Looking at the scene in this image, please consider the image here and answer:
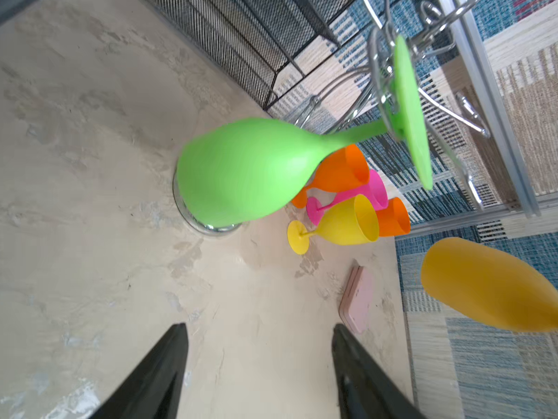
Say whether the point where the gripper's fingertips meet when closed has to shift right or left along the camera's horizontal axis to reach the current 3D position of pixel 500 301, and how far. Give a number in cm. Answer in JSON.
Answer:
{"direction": "right", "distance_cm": 22.0}

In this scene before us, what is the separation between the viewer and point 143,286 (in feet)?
0.98

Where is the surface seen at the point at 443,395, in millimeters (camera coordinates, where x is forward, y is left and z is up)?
(733, -472, -504)

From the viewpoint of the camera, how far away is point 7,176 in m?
0.23

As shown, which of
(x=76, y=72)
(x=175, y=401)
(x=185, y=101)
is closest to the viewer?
(x=175, y=401)

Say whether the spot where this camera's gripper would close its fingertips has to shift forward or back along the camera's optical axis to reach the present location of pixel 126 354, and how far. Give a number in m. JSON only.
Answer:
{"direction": "forward", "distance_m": 0.173}

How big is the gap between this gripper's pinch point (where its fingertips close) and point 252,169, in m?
0.11

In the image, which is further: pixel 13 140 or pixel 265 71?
pixel 265 71

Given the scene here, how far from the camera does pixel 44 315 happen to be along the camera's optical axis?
227 mm

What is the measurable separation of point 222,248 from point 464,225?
872 mm

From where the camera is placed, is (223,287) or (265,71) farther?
(265,71)

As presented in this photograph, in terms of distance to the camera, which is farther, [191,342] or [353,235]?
[353,235]

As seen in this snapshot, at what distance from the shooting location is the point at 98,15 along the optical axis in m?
0.34

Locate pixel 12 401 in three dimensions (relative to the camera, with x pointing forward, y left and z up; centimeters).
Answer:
(20.0, 24.7, -16.7)

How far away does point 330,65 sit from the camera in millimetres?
517

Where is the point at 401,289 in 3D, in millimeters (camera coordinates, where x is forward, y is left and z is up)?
(927, -452, -279)

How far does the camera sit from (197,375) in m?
0.32

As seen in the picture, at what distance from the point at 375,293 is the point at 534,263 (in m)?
0.43

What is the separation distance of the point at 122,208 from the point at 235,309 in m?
0.23

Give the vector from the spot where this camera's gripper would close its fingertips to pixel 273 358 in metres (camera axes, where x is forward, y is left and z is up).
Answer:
(0.320, 0.004, -0.196)

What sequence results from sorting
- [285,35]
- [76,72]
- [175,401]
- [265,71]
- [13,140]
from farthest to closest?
[265,71] → [285,35] → [76,72] → [13,140] → [175,401]

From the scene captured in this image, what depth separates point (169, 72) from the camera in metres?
0.41

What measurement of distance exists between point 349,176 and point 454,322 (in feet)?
2.13

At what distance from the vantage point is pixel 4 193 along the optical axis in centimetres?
22.5

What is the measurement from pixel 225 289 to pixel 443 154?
674mm

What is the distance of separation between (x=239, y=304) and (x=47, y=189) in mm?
301

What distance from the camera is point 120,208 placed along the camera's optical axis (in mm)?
302
